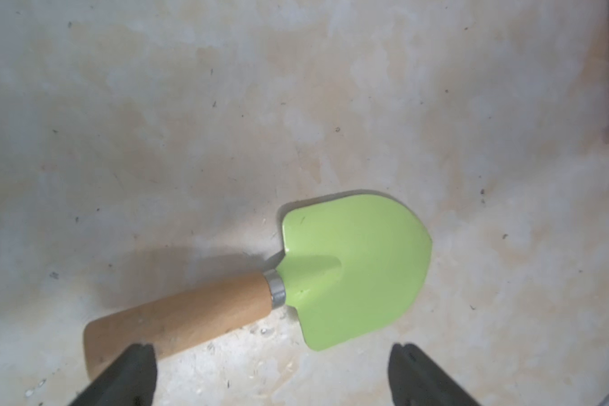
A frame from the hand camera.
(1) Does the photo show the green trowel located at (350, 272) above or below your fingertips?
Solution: above
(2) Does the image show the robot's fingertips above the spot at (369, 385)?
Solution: yes
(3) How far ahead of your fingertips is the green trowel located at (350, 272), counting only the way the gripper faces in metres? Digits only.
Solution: 0.074
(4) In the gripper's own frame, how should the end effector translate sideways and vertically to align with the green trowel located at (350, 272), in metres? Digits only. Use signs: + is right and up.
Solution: (0.051, -0.038)
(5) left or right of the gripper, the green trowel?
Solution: right
